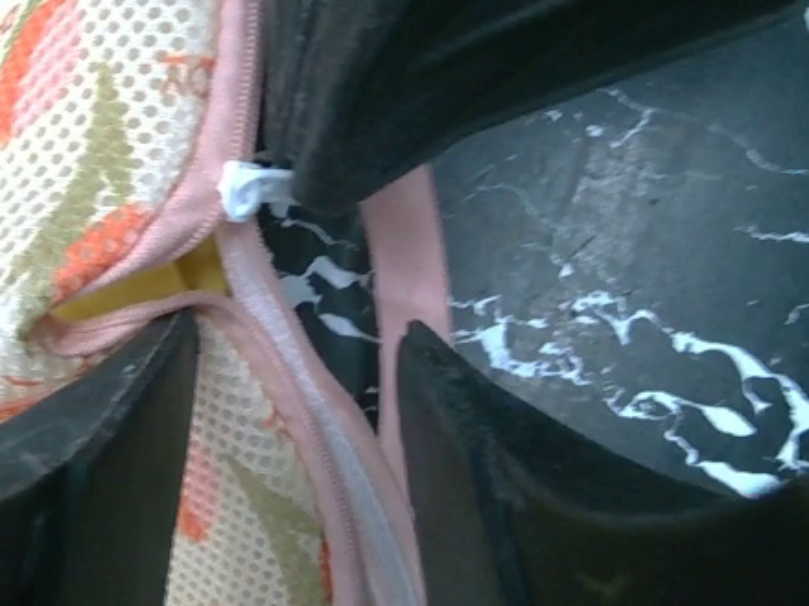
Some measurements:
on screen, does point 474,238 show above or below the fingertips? above
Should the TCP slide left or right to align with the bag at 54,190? left
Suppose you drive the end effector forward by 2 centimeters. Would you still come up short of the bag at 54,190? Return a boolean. false
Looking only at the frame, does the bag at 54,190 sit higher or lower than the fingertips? higher
